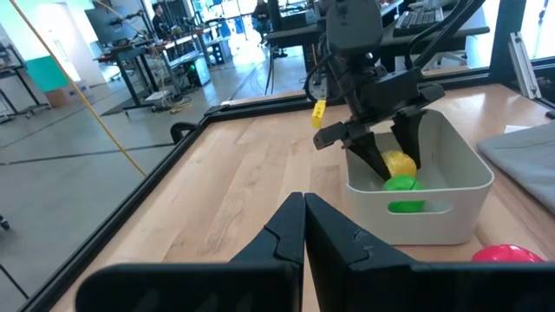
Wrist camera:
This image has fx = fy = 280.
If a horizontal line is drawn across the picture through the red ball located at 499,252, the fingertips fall above it.
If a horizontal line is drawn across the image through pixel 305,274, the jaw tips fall above it.
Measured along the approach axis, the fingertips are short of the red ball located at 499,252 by 4 in.
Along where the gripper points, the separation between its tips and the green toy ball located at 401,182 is 8 in.
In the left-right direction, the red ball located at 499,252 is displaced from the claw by 7 in to the right.
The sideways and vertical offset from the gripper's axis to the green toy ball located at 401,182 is 5 in to the right and 3 in down.
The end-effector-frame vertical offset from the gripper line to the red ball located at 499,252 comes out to 4 in down.
